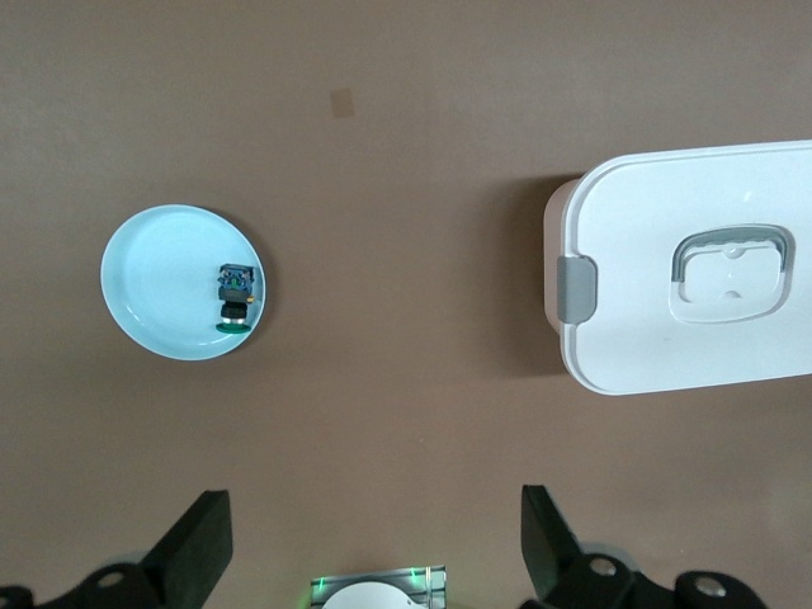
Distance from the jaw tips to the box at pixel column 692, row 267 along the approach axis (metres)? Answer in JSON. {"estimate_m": 0.310}
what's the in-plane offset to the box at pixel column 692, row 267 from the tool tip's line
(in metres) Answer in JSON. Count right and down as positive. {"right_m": 0.279, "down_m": -0.076}
